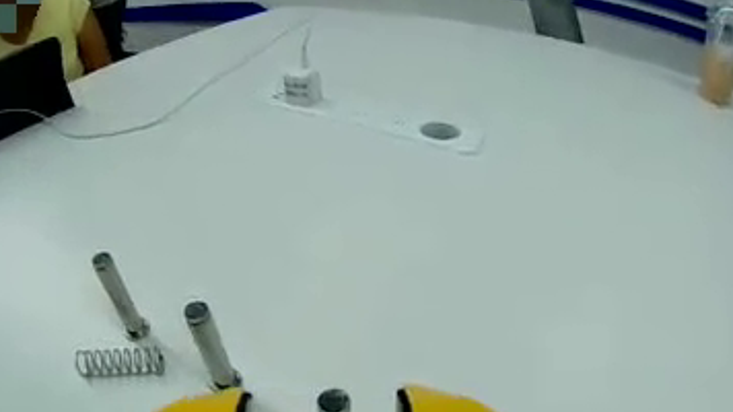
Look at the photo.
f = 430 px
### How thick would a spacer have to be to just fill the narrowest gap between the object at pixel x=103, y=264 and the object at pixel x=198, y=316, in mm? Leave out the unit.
57

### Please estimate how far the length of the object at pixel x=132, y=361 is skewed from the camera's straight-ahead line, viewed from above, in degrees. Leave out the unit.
78

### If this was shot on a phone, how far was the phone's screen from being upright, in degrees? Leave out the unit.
35

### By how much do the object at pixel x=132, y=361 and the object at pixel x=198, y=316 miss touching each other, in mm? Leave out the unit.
35

